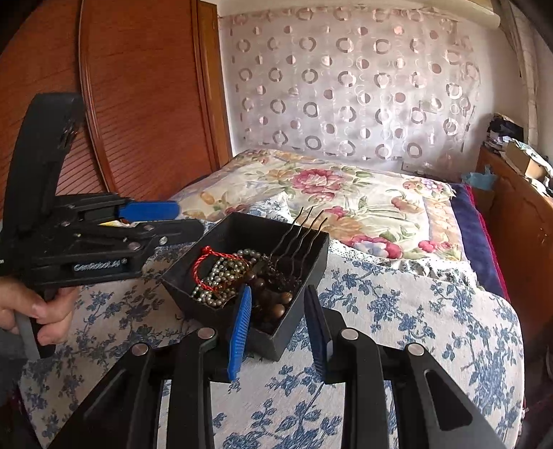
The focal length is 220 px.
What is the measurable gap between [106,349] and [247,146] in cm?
228.5

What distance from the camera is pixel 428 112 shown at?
4.362 ft

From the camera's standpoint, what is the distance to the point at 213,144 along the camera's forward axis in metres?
1.298

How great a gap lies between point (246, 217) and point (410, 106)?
1.865m

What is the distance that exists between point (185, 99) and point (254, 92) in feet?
3.565

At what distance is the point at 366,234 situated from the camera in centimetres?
71.5

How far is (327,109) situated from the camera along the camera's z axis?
1.715 meters

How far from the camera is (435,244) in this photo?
2.130 ft

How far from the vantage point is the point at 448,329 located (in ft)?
0.531

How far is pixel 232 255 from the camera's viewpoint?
0.268 metres

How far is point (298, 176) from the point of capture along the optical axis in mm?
1157

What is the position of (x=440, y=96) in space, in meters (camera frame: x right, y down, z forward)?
(1.319, -1.068, 1.193)

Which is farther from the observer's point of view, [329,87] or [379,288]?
[329,87]

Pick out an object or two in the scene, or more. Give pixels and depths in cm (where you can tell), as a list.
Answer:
- black open box (296, 320)
- pearl necklace (220, 269)
- blue-flowered cloth (405, 318): 18.7 cm
- red cord bracelet (202, 262)
- dark metal hair comb (296, 232): 23.7 cm

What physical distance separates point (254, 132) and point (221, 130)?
335 millimetres

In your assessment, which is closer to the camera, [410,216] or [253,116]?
[410,216]

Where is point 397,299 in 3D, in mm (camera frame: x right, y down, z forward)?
(132, 81, 206)

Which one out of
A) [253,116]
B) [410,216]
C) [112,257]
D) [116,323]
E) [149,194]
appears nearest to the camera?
[112,257]
